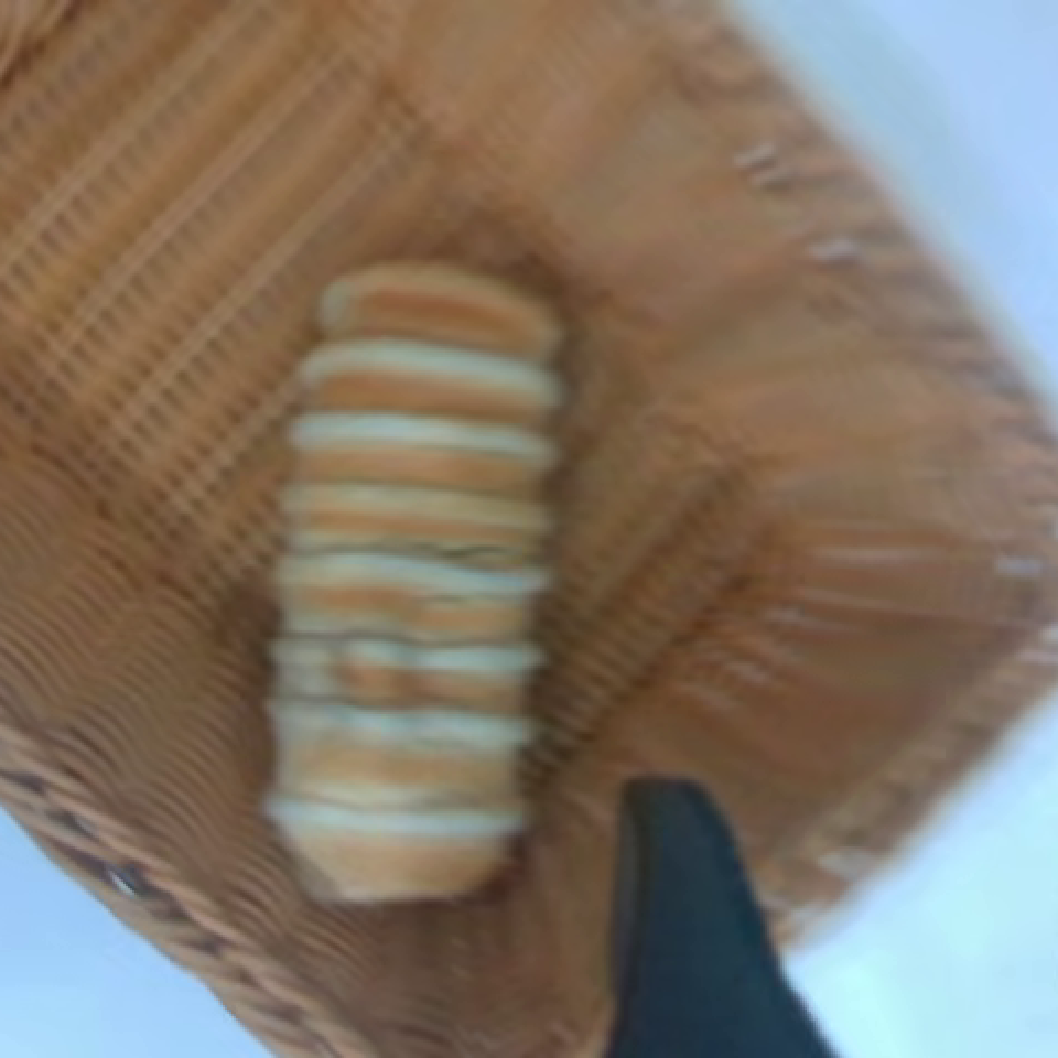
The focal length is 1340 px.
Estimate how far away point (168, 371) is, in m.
0.341
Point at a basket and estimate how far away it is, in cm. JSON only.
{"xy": [7, 252], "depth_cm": 33.5}
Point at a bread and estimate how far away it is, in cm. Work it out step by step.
Pixel: (413, 574)
Edge pixels: (389, 901), (434, 265)
Apparent span = √((434 - 389)² + (901 - 265)²) = 638 px
Physical span ≈ 14.6 cm
Depth = focal length × physical span / apparent span = 1340 × 14.6 / 638 = 30.7 cm
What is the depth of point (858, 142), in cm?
35.0
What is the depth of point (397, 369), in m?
0.301
